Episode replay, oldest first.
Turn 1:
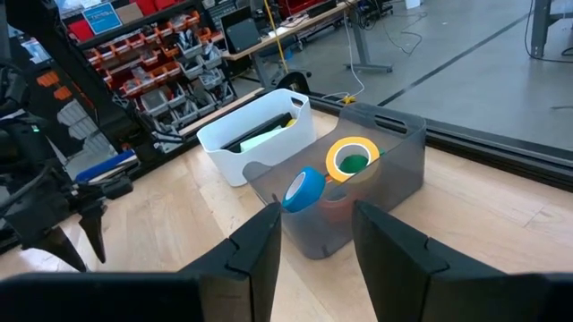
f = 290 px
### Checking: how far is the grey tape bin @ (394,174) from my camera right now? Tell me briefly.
Estimated at 32 cm.

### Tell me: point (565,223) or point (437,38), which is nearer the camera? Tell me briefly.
Pretty sure it's point (565,223).

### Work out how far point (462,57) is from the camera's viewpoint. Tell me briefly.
Its depth is about 263 cm.

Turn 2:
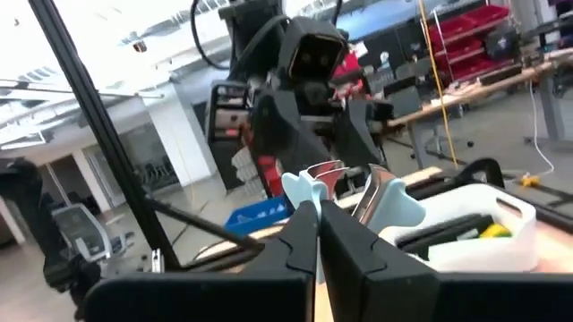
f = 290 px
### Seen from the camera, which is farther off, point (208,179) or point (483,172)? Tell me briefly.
Point (208,179) is further away.

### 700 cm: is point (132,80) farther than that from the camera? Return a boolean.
false

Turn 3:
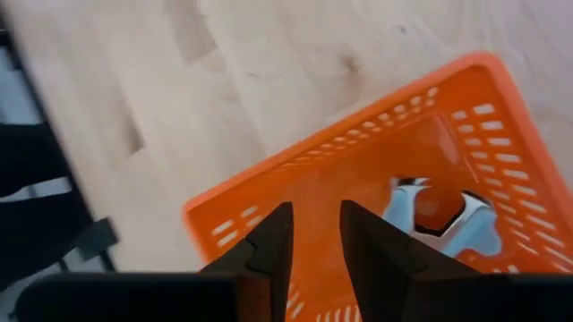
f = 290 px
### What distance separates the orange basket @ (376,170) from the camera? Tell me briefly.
Roughly 17 cm from the viewpoint.

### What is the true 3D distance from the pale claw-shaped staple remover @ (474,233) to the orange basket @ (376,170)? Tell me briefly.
Estimated: 6 cm.

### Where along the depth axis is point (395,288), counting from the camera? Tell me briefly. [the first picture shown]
I'd say 7 cm.

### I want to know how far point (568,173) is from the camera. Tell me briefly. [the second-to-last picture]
Around 210 cm.

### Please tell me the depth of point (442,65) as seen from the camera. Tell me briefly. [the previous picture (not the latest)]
390 cm, roughly.

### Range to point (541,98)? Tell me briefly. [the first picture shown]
Close to 179 cm.

